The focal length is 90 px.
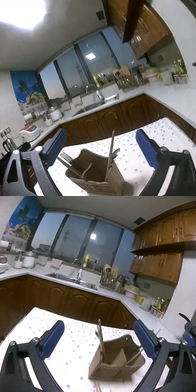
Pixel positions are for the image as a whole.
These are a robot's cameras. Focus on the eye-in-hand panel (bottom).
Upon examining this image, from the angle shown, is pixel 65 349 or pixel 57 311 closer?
pixel 65 349

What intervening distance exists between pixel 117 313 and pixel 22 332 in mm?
1172

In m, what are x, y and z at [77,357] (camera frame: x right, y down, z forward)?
(-0.082, 0.249, 0.295)

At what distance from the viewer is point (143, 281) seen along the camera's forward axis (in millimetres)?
1736

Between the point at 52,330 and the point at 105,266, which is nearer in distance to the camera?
the point at 52,330

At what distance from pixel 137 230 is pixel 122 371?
225.1 centimetres

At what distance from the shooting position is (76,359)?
28.8cm

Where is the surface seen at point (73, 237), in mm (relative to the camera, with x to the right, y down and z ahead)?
(-518, -1200, 1657)

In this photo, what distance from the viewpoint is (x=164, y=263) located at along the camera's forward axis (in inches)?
36.14

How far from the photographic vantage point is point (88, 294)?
4.125 ft

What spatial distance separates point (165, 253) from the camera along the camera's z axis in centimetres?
89.5

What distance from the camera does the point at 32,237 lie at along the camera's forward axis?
1449mm

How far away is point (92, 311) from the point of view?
1335mm

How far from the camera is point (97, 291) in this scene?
1333 mm

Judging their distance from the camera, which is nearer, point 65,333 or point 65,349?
point 65,349

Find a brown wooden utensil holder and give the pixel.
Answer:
[116, 363]

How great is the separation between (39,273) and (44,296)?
0.355m

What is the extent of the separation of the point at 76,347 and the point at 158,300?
4.040 feet

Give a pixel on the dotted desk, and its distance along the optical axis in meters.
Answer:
[66, 340], 0.366 meters
